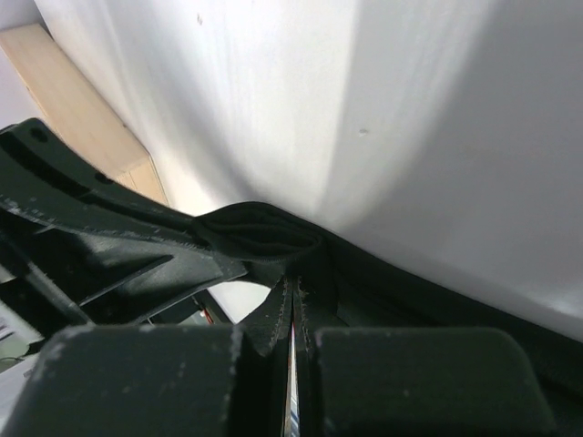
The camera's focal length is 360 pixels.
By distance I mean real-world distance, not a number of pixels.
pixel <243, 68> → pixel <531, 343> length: 0.123 metres
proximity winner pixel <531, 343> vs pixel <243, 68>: Pixel <531, 343>
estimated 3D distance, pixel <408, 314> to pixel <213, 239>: 0.100 metres
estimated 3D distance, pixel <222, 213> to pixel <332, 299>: 0.073 metres
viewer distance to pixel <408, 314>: 0.118 metres
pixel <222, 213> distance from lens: 0.180 metres
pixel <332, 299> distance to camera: 0.142 metres
